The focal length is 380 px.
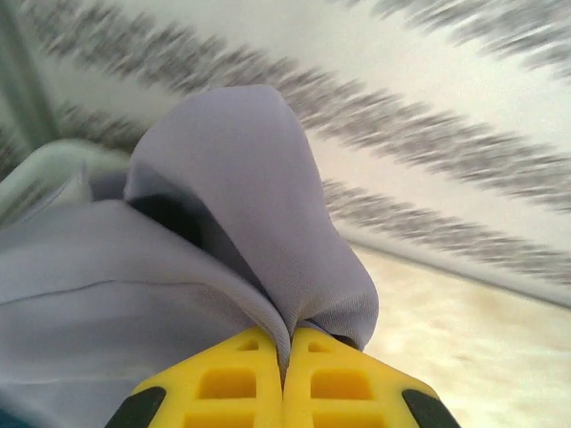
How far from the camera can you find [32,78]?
36.1cm

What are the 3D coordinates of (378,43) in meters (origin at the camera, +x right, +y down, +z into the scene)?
(0.070, -0.129, 0.283)

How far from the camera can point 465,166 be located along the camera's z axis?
373 millimetres

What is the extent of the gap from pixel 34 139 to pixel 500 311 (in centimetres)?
62.7

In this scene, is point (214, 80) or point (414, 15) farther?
point (214, 80)

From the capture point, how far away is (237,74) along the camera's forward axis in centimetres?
32.8

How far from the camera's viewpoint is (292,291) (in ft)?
0.30

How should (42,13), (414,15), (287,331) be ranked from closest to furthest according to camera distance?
(287,331) < (414,15) < (42,13)

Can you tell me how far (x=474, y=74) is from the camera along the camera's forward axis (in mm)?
290

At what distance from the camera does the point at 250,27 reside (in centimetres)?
29.0

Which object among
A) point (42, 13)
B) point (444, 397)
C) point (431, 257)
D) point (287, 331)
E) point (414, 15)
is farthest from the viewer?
point (431, 257)

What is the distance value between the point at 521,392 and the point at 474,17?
1.474 ft

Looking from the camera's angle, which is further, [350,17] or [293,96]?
[293,96]

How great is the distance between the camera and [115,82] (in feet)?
1.18

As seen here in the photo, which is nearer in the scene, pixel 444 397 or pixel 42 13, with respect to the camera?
pixel 42 13

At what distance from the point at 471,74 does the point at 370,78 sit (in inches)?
3.00

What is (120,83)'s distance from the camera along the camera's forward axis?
14.21 inches

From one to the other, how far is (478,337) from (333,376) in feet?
1.66

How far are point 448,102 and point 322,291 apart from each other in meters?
0.28

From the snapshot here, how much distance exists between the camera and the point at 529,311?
532 millimetres

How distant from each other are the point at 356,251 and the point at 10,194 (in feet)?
1.31

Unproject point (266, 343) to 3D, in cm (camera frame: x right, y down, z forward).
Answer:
(-0.4, 2.8, 8.2)

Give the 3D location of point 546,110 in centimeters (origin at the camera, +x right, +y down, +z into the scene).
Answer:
(21.2, -8.4, 30.5)
